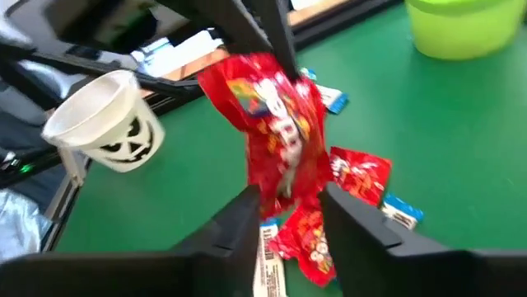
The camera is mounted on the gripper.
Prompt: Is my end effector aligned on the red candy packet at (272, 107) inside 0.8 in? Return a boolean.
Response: false

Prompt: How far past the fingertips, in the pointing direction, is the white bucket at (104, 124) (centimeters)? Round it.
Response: 27 cm

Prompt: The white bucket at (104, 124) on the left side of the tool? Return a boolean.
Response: true

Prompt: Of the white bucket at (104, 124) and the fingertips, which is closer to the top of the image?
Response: the white bucket at (104, 124)

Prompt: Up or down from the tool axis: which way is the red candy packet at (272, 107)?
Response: up

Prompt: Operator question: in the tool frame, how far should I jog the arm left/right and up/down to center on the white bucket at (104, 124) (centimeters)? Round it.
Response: 24 cm to the left; 4 cm down

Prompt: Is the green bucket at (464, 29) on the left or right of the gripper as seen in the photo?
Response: right

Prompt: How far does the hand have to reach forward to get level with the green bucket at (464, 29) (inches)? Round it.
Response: 9 in

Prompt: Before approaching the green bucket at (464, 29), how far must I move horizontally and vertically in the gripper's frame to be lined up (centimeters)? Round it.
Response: 21 cm to the right; 8 cm up

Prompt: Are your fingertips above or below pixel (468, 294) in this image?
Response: above

